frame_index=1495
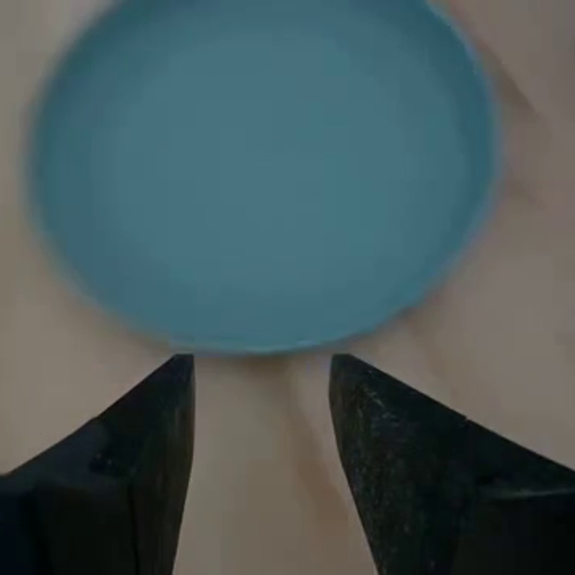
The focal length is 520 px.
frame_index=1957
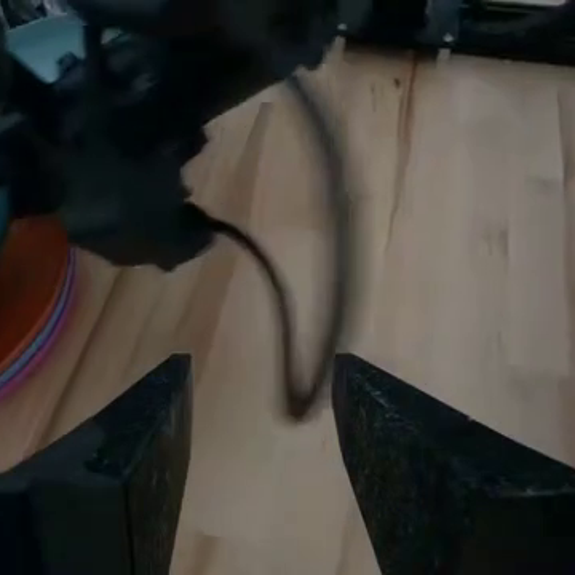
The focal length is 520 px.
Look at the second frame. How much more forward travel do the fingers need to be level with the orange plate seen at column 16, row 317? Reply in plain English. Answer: The orange plate seen at column 16, row 317 is 18.1 cm ahead.
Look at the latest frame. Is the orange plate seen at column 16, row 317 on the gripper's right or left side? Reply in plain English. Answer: Looks like left.
